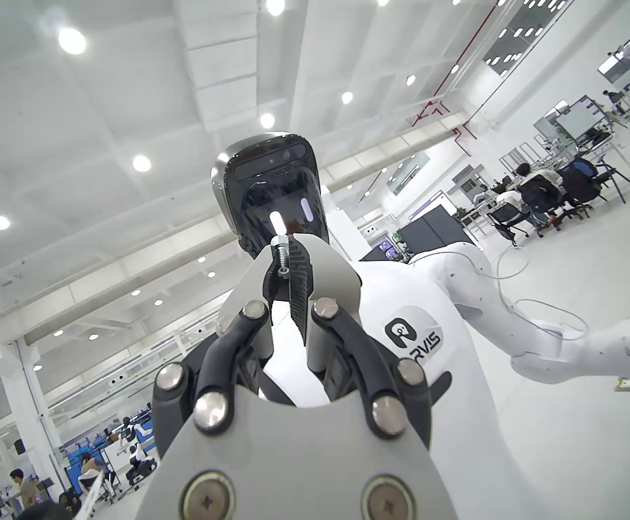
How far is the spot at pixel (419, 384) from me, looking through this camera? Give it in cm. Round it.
7
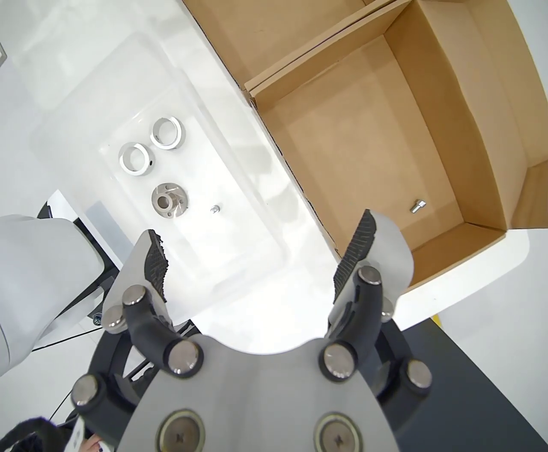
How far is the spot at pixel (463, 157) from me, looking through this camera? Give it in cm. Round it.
25
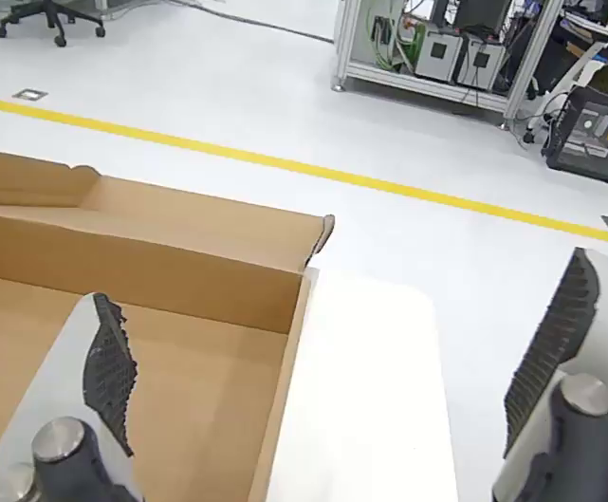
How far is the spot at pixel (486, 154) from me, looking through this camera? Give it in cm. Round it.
261
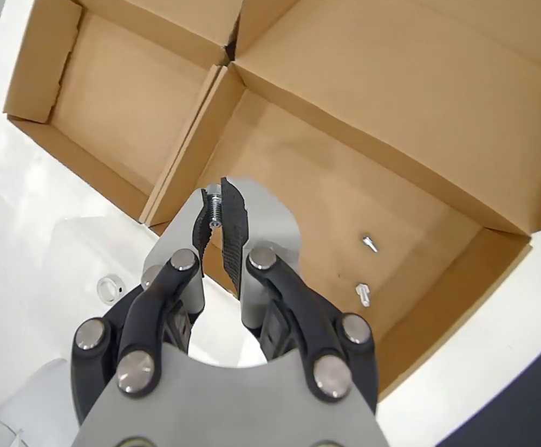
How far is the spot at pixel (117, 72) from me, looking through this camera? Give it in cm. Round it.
34
